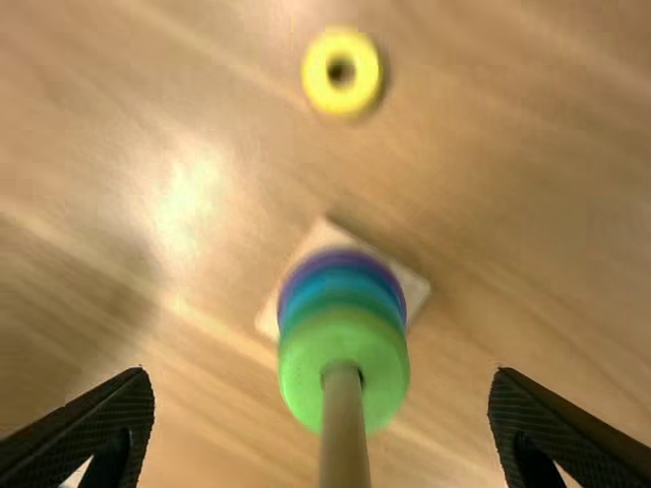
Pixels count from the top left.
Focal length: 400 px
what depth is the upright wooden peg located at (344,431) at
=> Somewhere near 0.117 m.
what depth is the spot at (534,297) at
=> Somewhere near 0.263 m.
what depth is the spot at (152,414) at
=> Somewhere near 0.097 m.
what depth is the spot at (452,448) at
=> Somewhere near 0.284 m.
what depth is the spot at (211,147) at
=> Somewhere near 0.260 m.
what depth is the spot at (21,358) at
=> Somewhere near 0.292 m.
